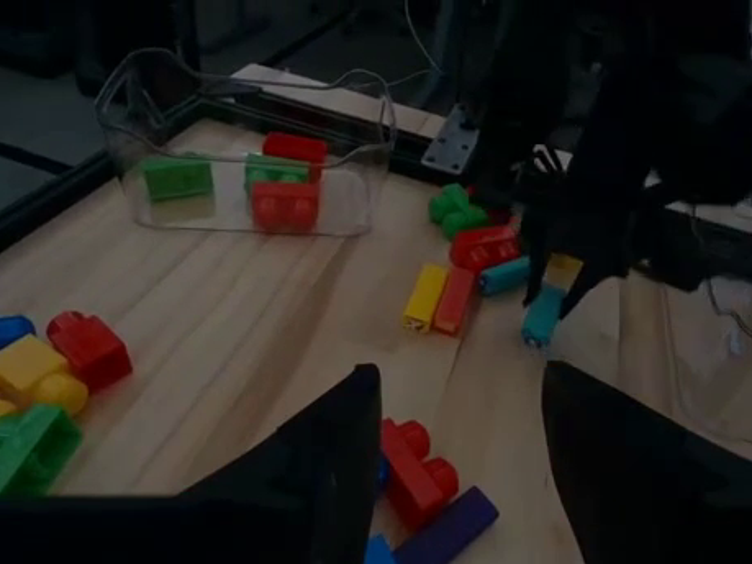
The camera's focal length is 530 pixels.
Question: How far left or right of the fingertips is the red two-stud block seen at [484, 248]? A rough figure will do. Say it as you would aloud.
Answer: Right two inches.

Question: Suppose you drive the end effector forward by 30 inches. Would you still come up short of the red two-stud block seen at [484, 248]?
Answer: No.

Question: Check the distance from my fingertips to the yellow bar seen at [425, 295]. A rough figure will do. Say it as you would aloud.
Answer: Fourteen inches.

